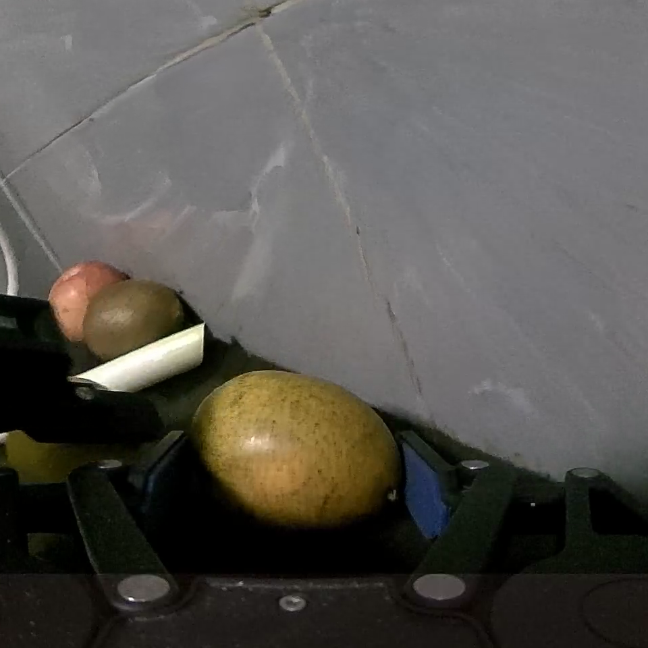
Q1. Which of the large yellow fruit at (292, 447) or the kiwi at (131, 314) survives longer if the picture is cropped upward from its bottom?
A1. The kiwi

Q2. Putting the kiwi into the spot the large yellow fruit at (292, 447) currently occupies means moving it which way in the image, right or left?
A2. Right

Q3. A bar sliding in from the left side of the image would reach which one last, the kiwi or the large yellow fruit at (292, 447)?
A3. The large yellow fruit

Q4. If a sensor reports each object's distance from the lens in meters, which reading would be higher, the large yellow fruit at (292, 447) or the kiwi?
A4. The kiwi

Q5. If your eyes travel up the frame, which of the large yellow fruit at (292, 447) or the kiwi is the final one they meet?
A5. The kiwi

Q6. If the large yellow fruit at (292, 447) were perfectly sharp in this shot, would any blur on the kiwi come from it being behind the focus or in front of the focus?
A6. Behind the focus

